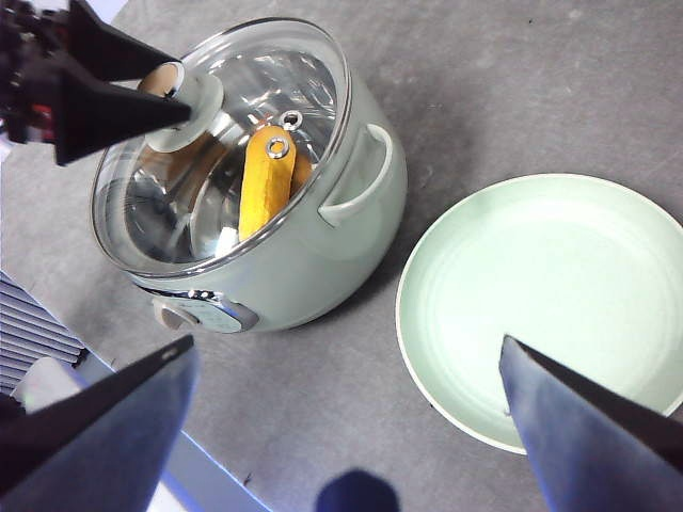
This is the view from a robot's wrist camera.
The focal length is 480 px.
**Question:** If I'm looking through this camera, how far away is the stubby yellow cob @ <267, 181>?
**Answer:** 404 millimetres

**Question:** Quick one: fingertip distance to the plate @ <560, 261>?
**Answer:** 268 millimetres

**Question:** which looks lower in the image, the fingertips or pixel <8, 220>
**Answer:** the fingertips

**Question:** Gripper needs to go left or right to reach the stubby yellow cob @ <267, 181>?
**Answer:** left

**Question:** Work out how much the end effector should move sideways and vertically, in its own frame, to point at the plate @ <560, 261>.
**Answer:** 154 millimetres to the right, then 60 millimetres down

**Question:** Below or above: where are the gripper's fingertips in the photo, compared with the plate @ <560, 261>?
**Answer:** below

